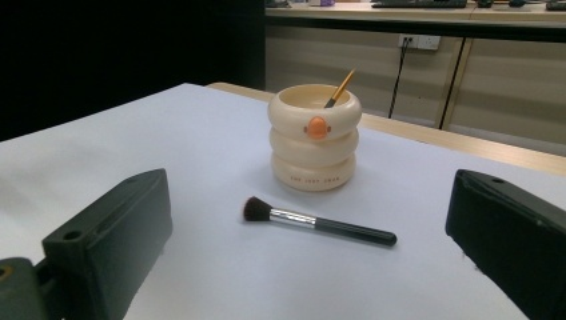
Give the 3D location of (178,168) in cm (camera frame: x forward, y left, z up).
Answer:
(38.5, 13.9, -1.3)

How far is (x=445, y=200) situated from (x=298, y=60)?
155.6 cm

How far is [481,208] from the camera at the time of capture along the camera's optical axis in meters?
0.074

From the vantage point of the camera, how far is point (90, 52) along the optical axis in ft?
3.264

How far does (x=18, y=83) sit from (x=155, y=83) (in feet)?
1.530

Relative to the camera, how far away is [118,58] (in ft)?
3.547

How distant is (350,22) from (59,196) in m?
1.086

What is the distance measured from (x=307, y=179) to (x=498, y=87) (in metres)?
1.338

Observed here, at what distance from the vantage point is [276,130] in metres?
0.312

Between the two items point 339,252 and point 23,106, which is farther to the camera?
point 23,106

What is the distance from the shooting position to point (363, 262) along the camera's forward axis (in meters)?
0.249

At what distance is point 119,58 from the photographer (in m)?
1.088

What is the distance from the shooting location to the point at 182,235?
283 mm

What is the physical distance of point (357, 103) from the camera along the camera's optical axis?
0.306 meters

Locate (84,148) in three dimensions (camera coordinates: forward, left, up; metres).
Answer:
(0.443, 0.304, 0.016)

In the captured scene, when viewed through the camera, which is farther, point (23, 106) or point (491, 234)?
point (23, 106)

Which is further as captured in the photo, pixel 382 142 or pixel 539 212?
pixel 382 142

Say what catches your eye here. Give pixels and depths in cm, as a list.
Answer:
- brush (315,223): 27.8 cm
